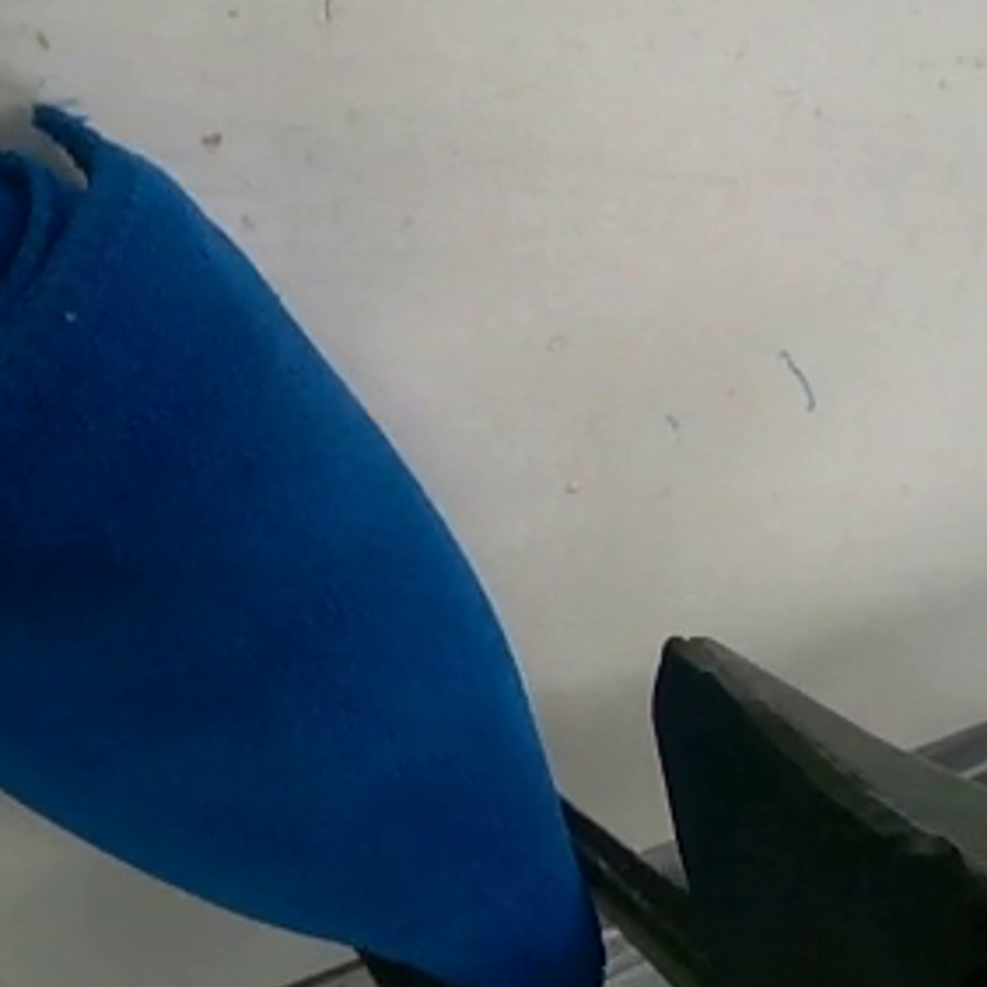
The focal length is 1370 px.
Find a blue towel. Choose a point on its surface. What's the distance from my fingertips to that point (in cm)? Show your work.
Where the fingertips would meet: pixel (258, 657), depth: about 14.8 cm
Blue towel: pixel (19, 453), depth: about 16.3 cm
Ahead = object depth - fingertip depth = 16.3 - 14.8 = 1.5 cm
Right of the fingertips: about -2.9 cm
Down from the fingertips: about -2.2 cm
Total distance = sqrt(ahead^2 + right^2 + down^2) = sqrt(1.5^2 + (-2.9)^2 + (-2.2)^2) = 3.9 cm
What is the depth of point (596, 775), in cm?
34.4
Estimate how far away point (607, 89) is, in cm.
26.6
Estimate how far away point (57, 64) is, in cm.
20.2
